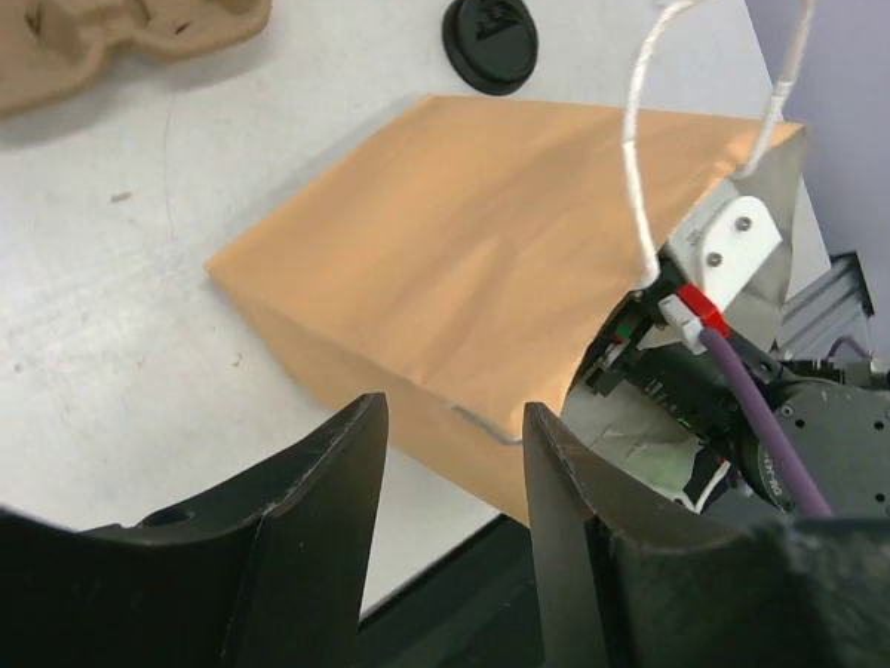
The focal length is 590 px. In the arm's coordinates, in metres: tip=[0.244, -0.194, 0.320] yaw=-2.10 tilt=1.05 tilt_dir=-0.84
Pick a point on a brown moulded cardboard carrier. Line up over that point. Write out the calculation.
Brown moulded cardboard carrier: pixel (64, 30)
Spot straight below the gripper: (268, 399)
Gap right in the picture ≈ -0.131 m
Gap up in the picture ≈ 0.216 m
Picture right, in the arm's axes = (cos(yaw), sin(yaw)) = (cos(-2.10), sin(-2.10)) = (-0.505, -0.863)
Picture up, in the arm's axes = (-sin(yaw), cos(yaw)) = (0.863, -0.505)
Move = gap right * picture right + gap up * picture up = -0.131 * (-0.505, -0.863) + 0.216 * (0.863, -0.505) = (0.253, 0.004) m
New position = tip + move = (0.244, -0.194) + (0.253, 0.004) = (0.497, -0.190) m
Length of the move = sqrt(0.253^2 + 0.004^2) = 0.253 m
Lined up to begin with (within 0.02 m)? 0.253 >= 0.02, so no
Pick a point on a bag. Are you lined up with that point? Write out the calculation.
Bag: pixel (447, 272)
Spot straight below the gripper: (268, 399)
Gap right in the picture ≈ 0.040 m
Gap up in the picture ≈ 0.057 m
Picture right, in the arm's axes = (cos(yaw), sin(yaw)) = (cos(-2.10), sin(-2.10)) = (-0.505, -0.863)
Picture up, in the arm's axes = (-sin(yaw), cos(yaw)) = (0.863, -0.505)
Move = gap right * picture right + gap up * picture up = 0.040 * (-0.505, -0.863) + 0.057 * (0.863, -0.505) = (0.029, -0.063) m
New position = tip + move = (0.244, -0.194) + (0.029, -0.063) = (0.273, -0.257) m
Length of the move = sqrt(0.029^2 + (-0.063)^2) = 0.069 m
Lined up (within 0.02 m)? 0.069 >= 0.02, so no
